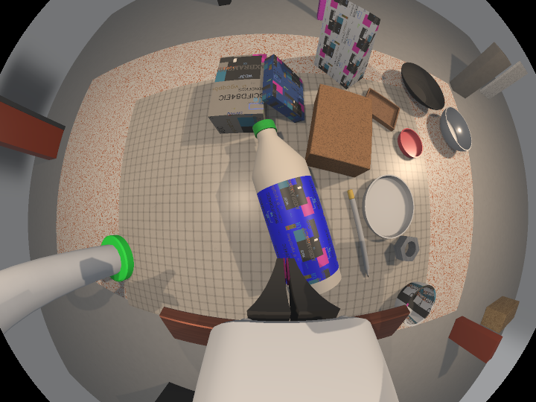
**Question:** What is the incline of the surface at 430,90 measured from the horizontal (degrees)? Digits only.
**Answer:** 41

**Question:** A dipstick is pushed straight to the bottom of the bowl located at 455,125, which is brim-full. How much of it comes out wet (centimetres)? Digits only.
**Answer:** 3.3

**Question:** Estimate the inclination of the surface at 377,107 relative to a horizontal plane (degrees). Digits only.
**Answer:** 0

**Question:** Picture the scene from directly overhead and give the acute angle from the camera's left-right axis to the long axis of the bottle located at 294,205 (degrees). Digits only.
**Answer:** 72

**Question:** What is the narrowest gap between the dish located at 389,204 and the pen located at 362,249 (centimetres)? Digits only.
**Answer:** 0.7

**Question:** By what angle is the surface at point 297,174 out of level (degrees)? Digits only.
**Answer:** 25

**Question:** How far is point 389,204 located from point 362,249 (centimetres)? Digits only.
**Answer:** 8.3

